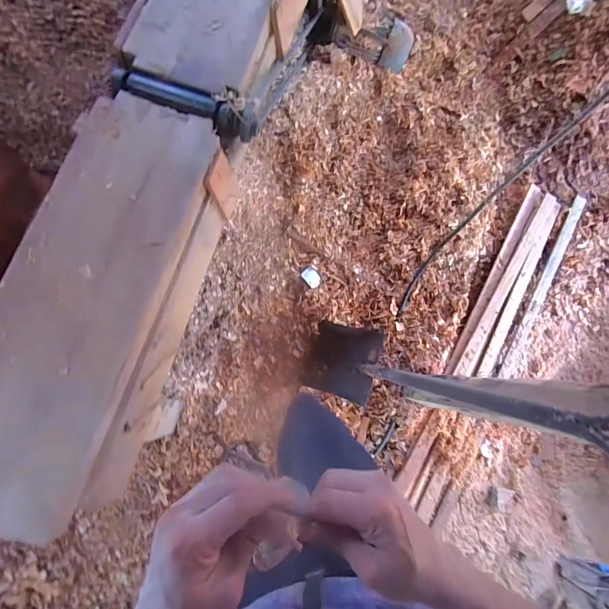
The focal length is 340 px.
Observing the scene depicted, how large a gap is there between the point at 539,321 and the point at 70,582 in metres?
1.855

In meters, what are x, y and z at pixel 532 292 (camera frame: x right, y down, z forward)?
(0.880, -0.048, 1.309)

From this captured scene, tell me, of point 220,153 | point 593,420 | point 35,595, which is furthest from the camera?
point 35,595

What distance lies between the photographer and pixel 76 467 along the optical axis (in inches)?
24.73

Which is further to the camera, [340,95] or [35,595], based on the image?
[340,95]

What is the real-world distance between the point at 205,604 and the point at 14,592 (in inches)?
54.27

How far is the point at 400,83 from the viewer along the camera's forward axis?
1.431m

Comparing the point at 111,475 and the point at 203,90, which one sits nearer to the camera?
the point at 111,475

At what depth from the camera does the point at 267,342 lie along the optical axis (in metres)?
1.199

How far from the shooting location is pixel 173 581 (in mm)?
216

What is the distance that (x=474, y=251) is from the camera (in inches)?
50.42

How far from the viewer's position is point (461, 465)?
3.860ft

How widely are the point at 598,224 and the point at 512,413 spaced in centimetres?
126.1

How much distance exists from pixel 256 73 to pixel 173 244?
1.679ft

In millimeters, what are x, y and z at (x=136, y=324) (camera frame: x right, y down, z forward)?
(-339, 40, 684)

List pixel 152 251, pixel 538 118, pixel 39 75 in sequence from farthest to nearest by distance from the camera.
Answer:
pixel 538 118 → pixel 39 75 → pixel 152 251

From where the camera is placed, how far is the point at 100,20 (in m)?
1.346

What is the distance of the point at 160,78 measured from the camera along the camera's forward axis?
788 millimetres

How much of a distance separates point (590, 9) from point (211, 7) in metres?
1.470

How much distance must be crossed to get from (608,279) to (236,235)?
145.9 centimetres

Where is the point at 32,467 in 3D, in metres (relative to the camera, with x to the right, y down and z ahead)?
(-0.487, 0.293, 0.608)

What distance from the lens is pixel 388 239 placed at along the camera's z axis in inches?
50.25

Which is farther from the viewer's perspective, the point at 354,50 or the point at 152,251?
the point at 354,50
